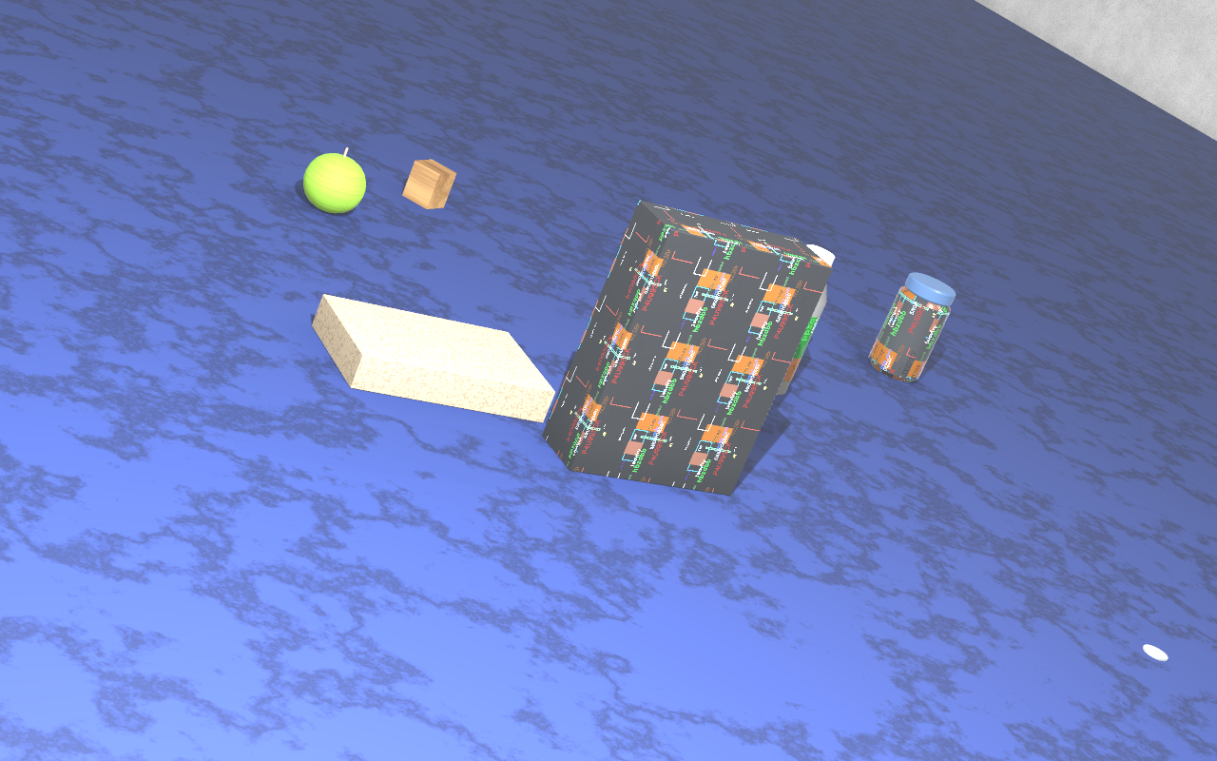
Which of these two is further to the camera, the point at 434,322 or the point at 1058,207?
the point at 1058,207

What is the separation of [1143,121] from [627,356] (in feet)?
13.03

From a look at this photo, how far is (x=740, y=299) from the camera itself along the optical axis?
161.0cm

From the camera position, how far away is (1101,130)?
4.76 metres

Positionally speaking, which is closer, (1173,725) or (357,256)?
(1173,725)

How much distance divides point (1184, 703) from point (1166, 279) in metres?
1.80

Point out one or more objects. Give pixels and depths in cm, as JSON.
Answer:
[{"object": "box", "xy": [431, 360], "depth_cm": 163.8}]

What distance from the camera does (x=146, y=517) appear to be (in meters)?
1.28

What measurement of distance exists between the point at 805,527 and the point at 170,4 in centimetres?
121.0

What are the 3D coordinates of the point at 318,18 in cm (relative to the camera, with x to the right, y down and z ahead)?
(-39.2, -48.9, 272.7)

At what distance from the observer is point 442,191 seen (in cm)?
213.0

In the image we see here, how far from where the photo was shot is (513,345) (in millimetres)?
1745

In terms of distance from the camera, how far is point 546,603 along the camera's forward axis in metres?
1.39

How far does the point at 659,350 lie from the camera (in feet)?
5.25

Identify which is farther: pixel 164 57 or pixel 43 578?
pixel 164 57

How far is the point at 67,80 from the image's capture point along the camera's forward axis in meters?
2.05

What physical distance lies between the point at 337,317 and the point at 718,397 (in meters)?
0.32

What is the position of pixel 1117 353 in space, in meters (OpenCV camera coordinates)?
(0.691, -0.037, 2.735)
